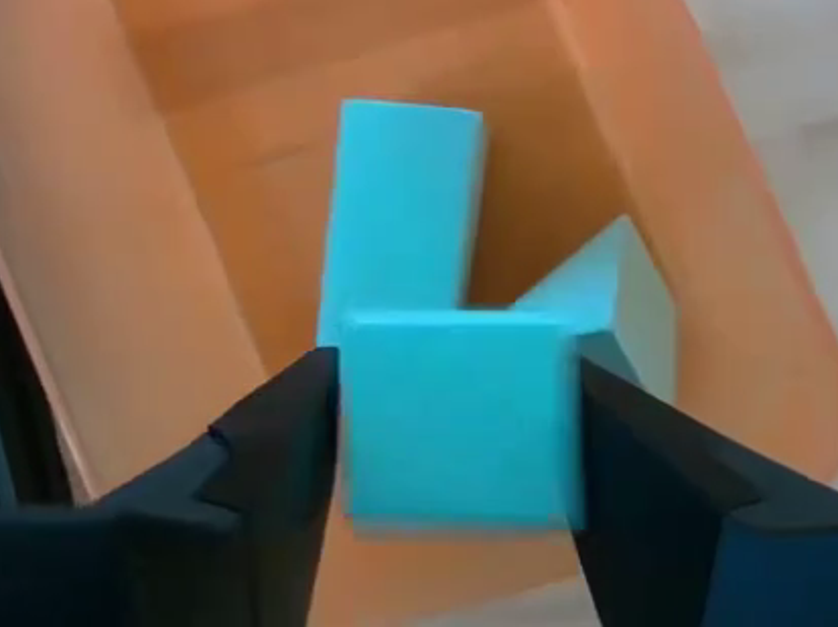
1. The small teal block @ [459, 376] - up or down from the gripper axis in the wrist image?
up
